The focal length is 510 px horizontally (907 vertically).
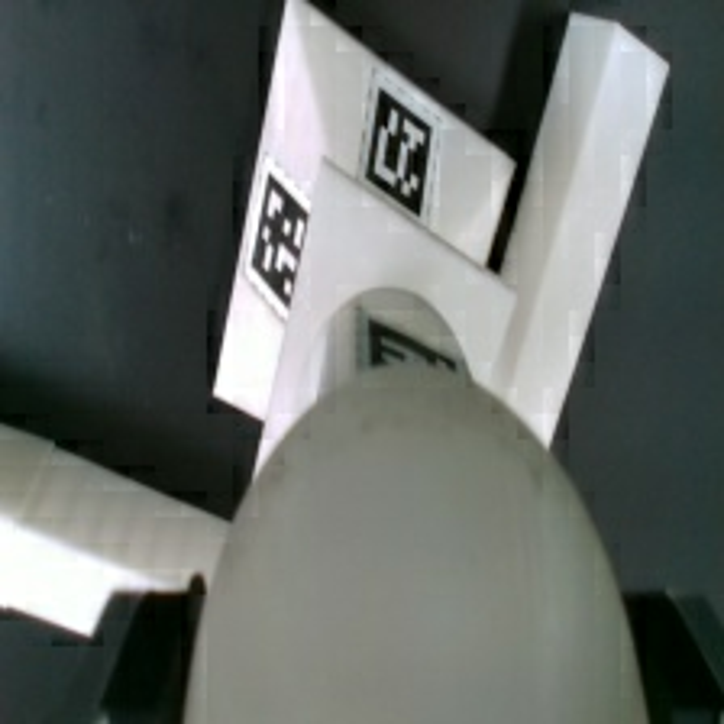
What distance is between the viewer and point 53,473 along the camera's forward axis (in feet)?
0.618

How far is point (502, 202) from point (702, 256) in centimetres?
9.3

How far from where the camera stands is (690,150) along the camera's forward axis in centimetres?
20.0

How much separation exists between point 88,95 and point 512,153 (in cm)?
14.9

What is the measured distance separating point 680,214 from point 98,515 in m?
0.233

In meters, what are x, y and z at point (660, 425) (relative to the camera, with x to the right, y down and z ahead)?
(0.130, 0.017, 0.228)

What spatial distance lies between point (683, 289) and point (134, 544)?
0.737 ft

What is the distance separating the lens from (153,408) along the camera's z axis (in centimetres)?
19.7

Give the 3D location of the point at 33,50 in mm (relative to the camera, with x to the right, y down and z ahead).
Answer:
(-108, -56, 165)

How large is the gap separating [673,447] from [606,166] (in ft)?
0.359

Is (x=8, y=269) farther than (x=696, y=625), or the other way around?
(x=8, y=269)

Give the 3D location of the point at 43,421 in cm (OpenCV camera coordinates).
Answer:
(-12.2, 1.4, 19.4)

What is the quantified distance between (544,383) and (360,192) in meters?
0.080

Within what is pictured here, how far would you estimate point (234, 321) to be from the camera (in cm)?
18.7

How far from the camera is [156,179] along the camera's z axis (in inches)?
7.05

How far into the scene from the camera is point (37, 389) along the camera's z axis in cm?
19.0

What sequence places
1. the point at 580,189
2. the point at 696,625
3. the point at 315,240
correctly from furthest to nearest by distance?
the point at 580,189
the point at 315,240
the point at 696,625

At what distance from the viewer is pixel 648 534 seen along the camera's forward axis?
0.241 m

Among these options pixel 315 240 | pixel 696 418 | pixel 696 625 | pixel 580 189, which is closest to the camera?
pixel 696 625

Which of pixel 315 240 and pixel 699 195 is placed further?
pixel 699 195

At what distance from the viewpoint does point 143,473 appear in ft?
0.666

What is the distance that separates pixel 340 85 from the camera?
17.4 cm

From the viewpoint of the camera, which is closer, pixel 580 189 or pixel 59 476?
pixel 580 189
